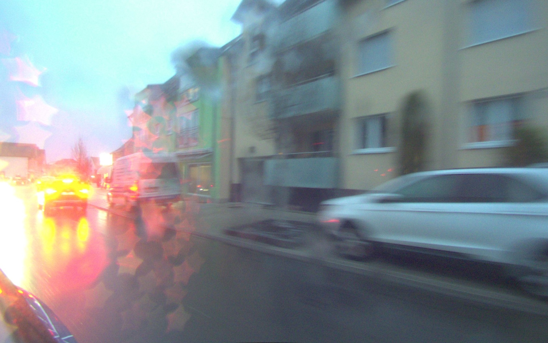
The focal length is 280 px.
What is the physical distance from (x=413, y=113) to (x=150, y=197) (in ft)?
33.9

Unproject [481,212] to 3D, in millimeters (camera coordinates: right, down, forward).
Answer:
(2907, 556, 3906)

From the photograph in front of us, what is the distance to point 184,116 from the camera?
18850mm

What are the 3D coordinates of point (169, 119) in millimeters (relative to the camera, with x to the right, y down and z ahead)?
(-7315, -3628, 20840)

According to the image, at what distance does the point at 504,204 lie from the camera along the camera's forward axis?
3762 millimetres

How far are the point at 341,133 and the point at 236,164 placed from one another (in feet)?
21.8

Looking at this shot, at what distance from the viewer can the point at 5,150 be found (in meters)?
66.4

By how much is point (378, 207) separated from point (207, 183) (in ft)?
40.4

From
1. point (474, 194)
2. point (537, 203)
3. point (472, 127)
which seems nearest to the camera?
point (537, 203)

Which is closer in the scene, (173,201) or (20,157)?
(173,201)

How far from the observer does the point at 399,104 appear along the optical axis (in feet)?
29.9

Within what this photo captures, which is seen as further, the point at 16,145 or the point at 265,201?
the point at 16,145

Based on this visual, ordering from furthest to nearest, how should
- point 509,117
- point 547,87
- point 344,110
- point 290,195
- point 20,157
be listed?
point 20,157
point 290,195
point 344,110
point 509,117
point 547,87

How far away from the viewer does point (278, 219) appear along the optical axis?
510 inches

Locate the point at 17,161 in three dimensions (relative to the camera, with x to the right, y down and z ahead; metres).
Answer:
(-58.36, -2.06, 65.86)

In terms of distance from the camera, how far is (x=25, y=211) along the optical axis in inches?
529

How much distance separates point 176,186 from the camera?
1287cm

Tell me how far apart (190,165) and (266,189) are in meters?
6.32

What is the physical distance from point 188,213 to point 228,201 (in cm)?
365

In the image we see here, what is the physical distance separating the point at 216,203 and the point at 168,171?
3376 millimetres

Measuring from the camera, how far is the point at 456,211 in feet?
13.5

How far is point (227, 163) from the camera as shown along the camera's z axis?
616 inches

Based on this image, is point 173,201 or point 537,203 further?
point 173,201
